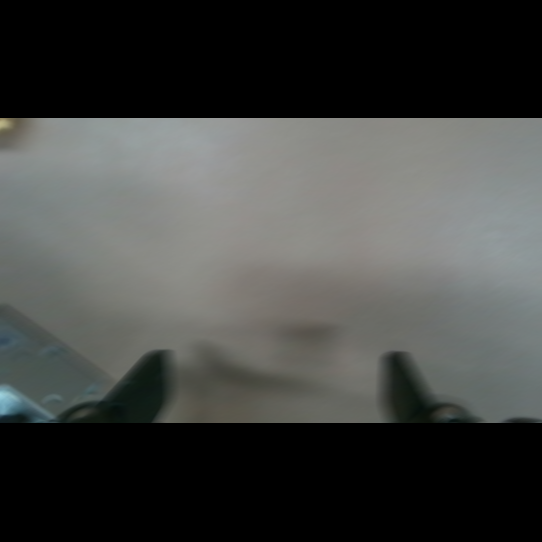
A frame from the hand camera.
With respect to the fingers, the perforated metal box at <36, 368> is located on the left.
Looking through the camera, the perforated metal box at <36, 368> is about 15.7 centimeters away.
